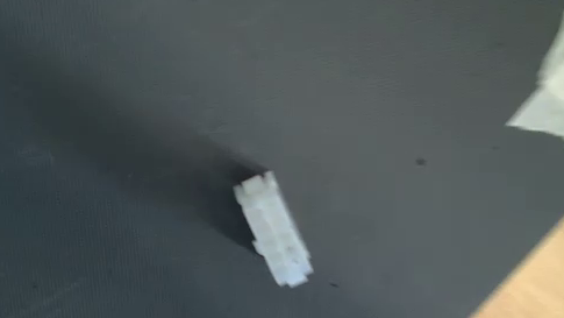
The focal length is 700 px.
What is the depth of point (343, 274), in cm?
21.2
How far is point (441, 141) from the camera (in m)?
0.20
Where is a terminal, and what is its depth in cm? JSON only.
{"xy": [275, 230], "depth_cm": 18.3}
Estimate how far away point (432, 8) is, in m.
0.19
